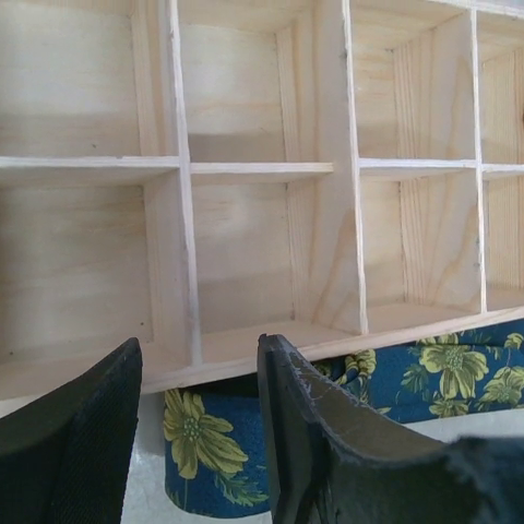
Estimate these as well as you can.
### Is the gripper going to be short of the wooden tray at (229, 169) even after moving 10 cm in the direction it points?
no

### Relative to the gripper, how far over to the left or right is the wooden tray? Tell me briefly.
Roughly 0.7 cm to the right.

